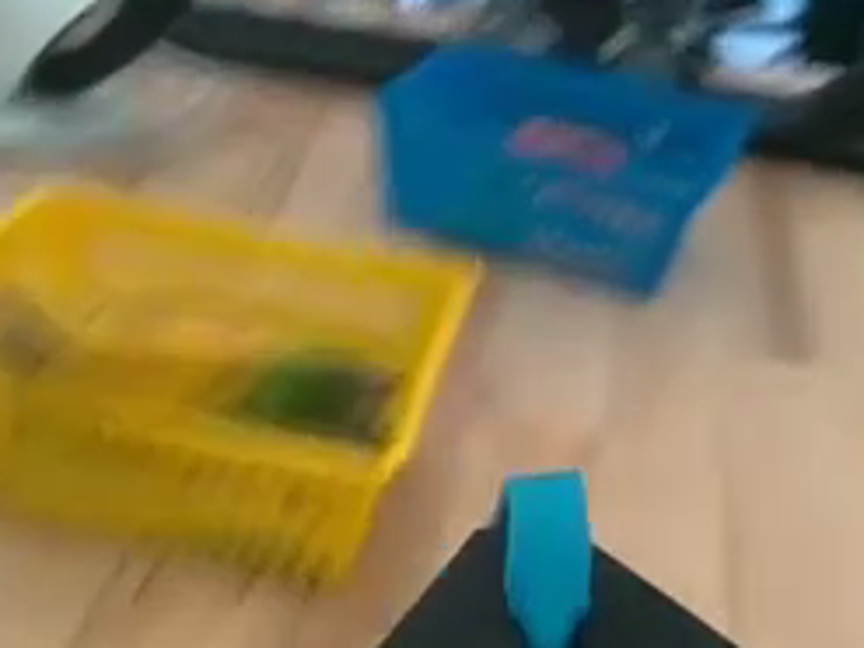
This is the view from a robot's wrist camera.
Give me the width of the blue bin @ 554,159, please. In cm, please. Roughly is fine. 14
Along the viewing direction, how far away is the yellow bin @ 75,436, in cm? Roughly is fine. 30
